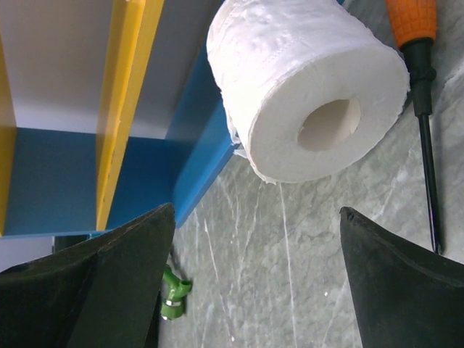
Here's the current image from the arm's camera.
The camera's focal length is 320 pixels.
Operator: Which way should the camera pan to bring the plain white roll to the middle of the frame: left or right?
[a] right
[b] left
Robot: a
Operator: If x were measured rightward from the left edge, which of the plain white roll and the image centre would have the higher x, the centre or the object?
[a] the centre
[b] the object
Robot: b
